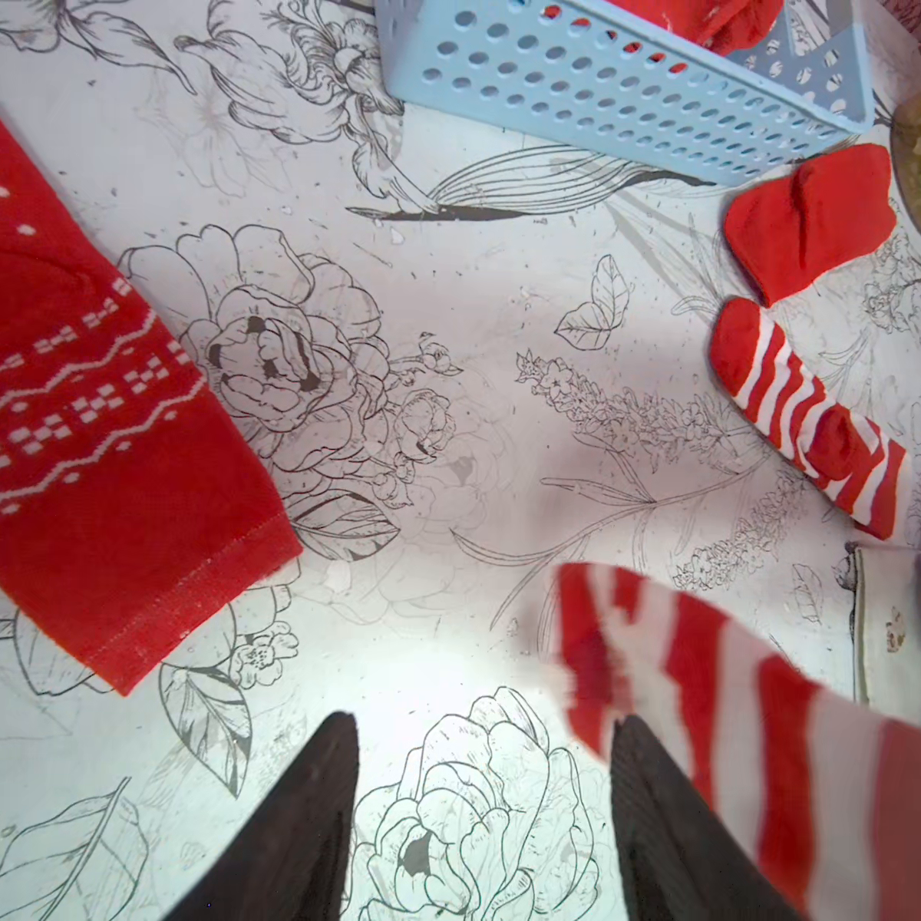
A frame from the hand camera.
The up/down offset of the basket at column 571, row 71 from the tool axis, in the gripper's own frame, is 12.5 centimetres up.
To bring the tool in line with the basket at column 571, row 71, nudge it right.
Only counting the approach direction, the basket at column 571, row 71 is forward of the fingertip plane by 20.8 centimetres.
